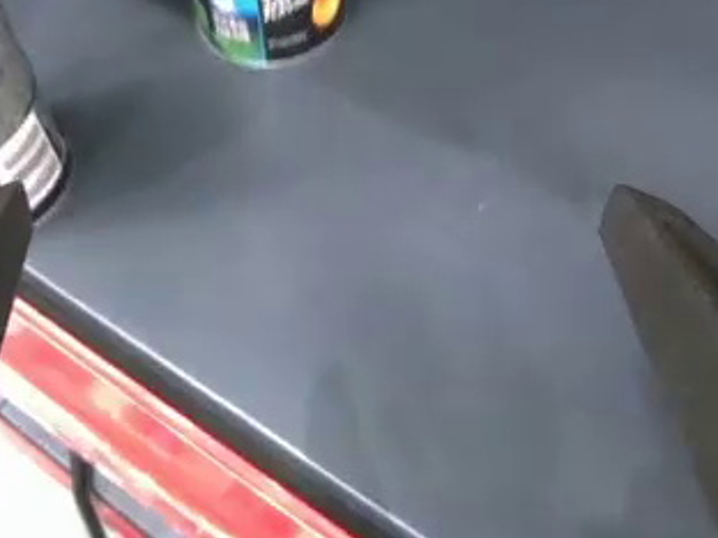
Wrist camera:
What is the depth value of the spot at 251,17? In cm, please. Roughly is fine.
27 centimetres
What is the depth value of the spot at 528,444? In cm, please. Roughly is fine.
22 centimetres
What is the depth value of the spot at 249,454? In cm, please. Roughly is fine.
22 centimetres
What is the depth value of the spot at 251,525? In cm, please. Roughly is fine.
22 centimetres
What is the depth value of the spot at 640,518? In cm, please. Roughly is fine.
21 centimetres
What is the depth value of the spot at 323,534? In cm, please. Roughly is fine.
21 centimetres
